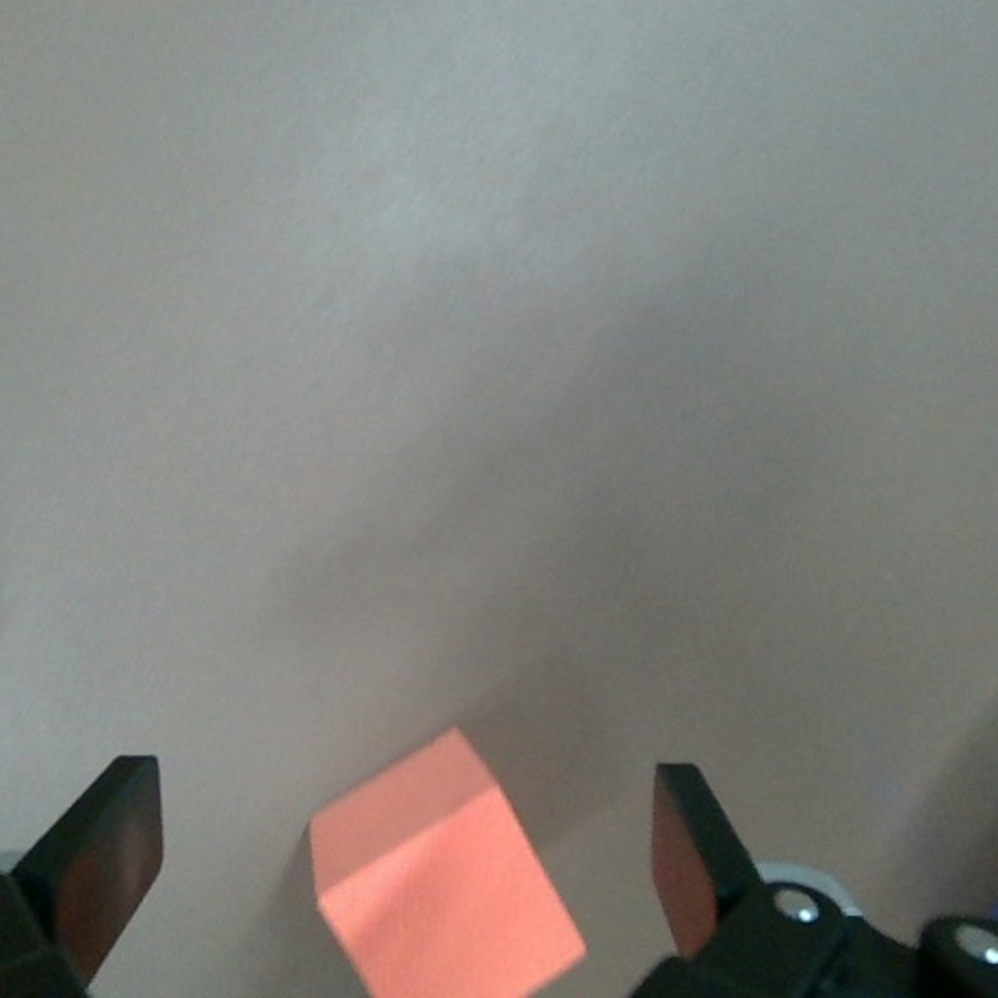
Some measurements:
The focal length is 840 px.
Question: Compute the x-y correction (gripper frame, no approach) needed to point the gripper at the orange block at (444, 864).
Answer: right by 0.005 metres / down by 0.052 metres

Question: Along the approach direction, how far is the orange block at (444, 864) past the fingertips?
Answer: 0.071 metres

